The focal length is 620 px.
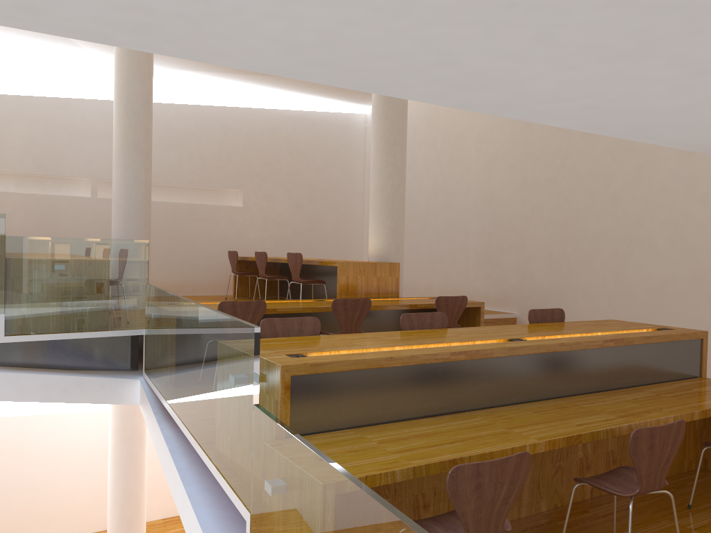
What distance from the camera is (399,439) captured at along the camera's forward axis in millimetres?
2622

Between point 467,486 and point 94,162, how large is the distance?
25.8ft

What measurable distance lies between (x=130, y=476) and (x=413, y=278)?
4798 millimetres

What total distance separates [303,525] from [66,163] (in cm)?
766

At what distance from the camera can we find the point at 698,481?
3.90 metres

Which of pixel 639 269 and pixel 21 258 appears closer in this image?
pixel 21 258

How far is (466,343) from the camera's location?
3416 millimetres

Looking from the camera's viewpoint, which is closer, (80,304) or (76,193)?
(80,304)

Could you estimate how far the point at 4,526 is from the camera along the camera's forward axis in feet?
26.5

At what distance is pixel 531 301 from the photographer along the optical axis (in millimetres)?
7444

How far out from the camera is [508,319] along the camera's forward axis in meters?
7.58

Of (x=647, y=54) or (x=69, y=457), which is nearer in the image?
(x=647, y=54)

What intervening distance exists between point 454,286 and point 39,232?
18.6ft

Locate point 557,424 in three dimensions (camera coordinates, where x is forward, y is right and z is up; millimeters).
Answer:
(2921, 957, -749)

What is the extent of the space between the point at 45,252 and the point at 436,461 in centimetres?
384

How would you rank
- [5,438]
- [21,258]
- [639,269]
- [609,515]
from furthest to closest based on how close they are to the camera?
[5,438] > [639,269] > [21,258] > [609,515]

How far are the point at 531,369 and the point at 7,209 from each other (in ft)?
23.9

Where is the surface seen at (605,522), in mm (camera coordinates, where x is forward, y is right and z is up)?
(3251, 1322, -1355)

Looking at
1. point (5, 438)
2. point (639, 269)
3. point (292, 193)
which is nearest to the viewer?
point (639, 269)

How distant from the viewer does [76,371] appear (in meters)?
5.22

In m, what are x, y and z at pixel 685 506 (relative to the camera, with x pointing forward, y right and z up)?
(3.49, 1.87, -1.36)

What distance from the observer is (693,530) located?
319cm

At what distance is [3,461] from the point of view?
8051 mm
